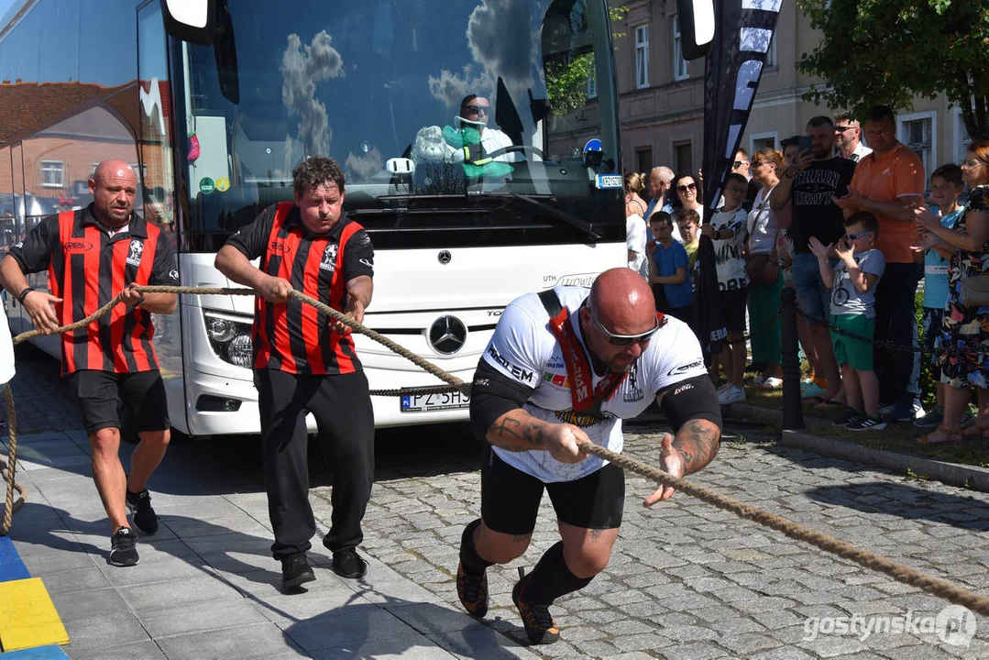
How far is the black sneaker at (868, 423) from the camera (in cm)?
831.2
